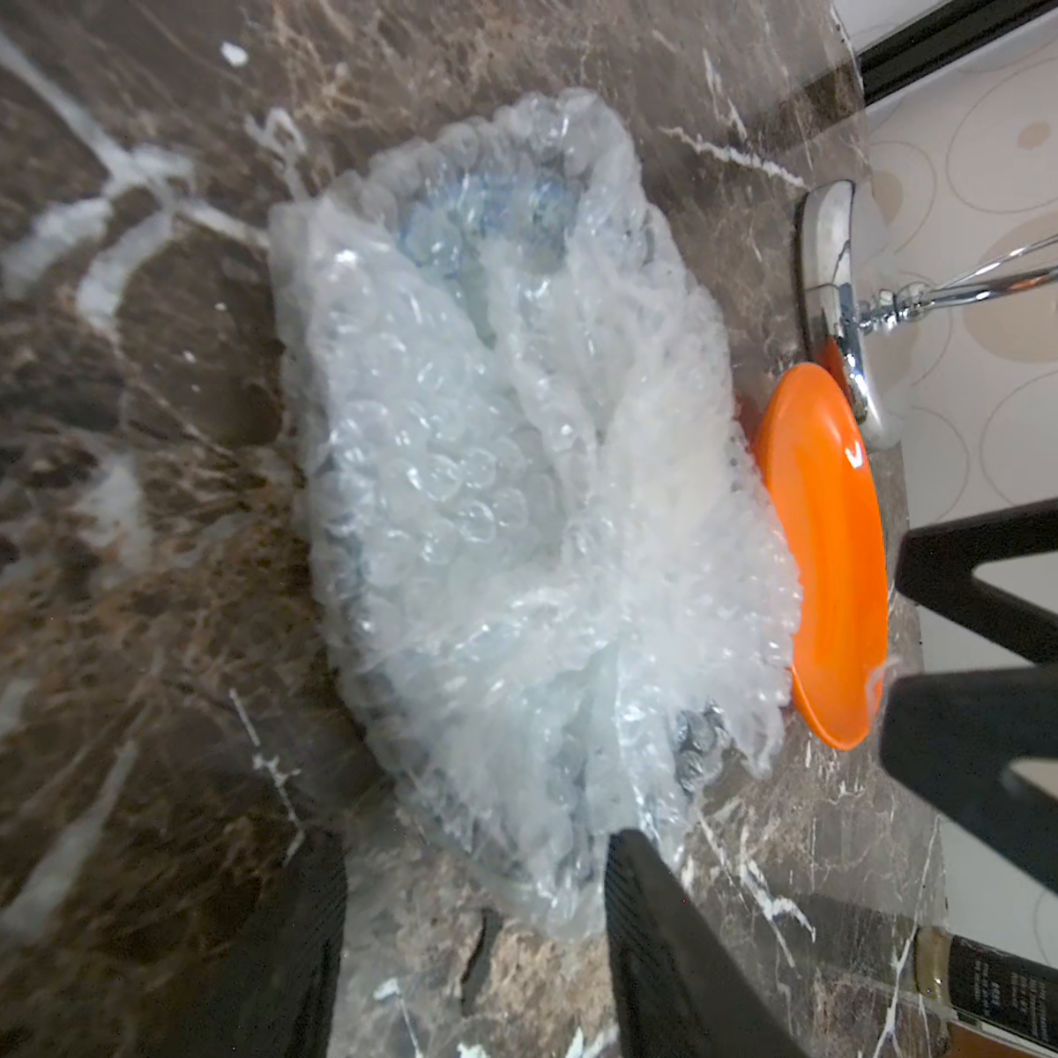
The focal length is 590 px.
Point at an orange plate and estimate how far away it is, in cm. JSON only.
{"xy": [808, 450], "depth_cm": 26.7}
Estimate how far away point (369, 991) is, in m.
0.104
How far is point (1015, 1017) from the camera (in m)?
0.315
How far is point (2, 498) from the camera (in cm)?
7.5
